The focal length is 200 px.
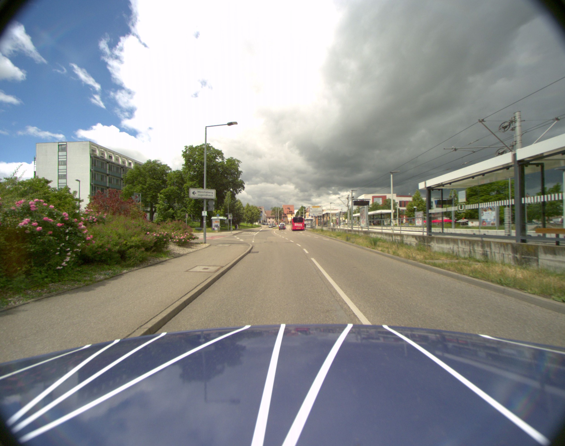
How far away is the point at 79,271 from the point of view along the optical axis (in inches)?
222

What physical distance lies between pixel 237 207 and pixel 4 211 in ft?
163

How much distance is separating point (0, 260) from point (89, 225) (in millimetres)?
5189

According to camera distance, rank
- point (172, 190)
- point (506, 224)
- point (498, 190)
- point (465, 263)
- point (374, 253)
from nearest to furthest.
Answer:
point (465, 263) < point (374, 253) < point (506, 224) < point (172, 190) < point (498, 190)

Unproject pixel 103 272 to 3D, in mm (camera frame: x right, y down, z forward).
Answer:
(-5116, 1352, 5641)

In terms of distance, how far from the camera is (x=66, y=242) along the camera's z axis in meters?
4.77

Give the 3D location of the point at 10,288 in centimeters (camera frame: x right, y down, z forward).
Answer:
(-512, 119, 372)

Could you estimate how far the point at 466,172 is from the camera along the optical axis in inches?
281

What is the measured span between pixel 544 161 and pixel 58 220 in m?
12.1

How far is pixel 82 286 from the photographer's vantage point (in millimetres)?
4774

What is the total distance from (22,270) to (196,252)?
6.56 metres

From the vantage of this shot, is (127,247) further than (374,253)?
No

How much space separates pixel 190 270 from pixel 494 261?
9725mm

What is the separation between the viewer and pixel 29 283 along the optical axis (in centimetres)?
402

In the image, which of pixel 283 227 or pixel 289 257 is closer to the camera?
pixel 289 257

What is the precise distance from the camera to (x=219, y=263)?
819cm

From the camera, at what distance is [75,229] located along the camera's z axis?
5.05 metres

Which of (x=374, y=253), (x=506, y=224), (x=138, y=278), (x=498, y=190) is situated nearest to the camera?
(x=138, y=278)

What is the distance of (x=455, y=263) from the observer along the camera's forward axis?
7.00 meters

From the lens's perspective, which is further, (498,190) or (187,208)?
(498,190)

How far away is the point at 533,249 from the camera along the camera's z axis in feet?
19.2

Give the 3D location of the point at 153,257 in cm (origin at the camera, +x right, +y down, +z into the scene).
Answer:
(-453, 113, 688)

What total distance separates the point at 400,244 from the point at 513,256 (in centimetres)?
559
